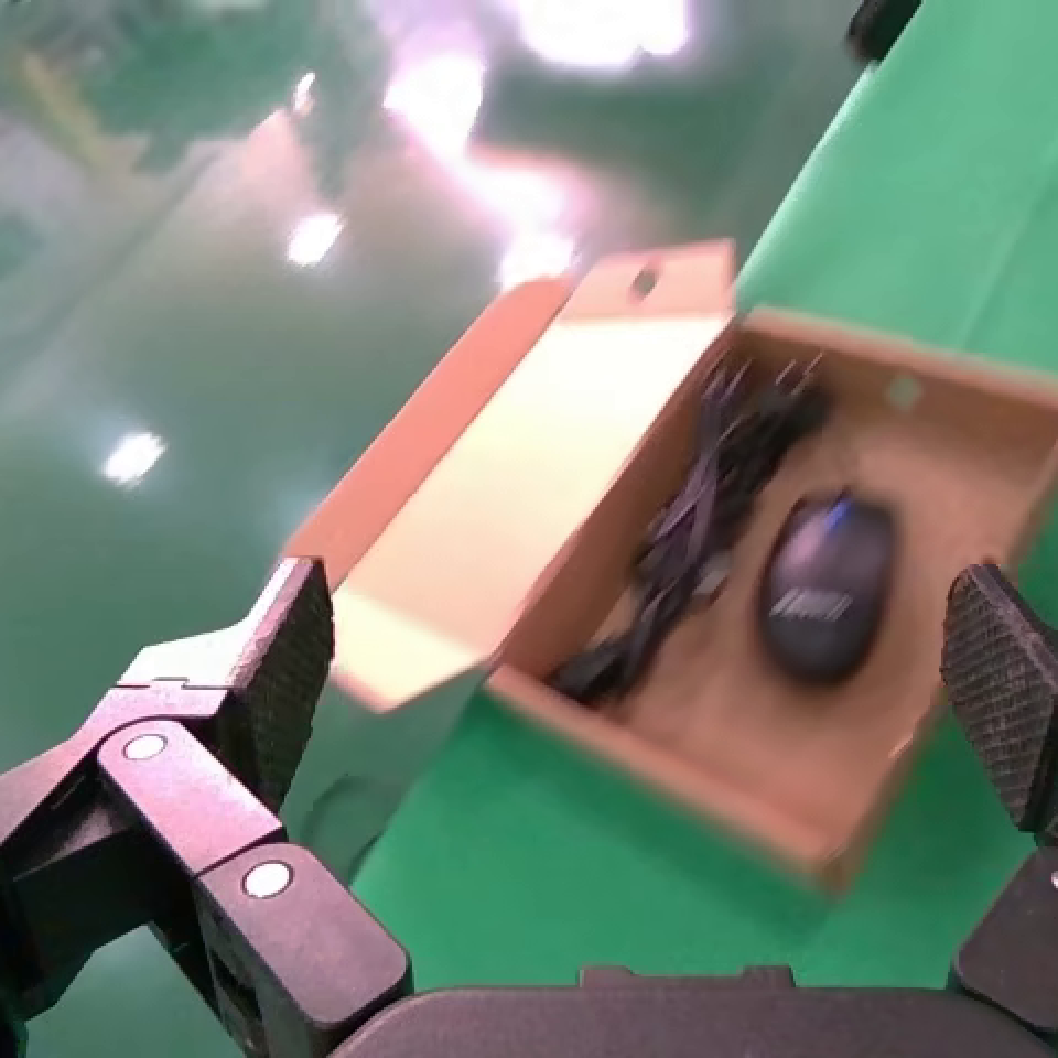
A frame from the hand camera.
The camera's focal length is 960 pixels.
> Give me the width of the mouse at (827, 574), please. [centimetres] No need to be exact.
~6 cm
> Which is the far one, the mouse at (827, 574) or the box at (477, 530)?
The box
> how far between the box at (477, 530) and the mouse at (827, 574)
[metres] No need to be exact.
~0.21 m
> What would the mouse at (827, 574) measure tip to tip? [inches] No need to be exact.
~4 in
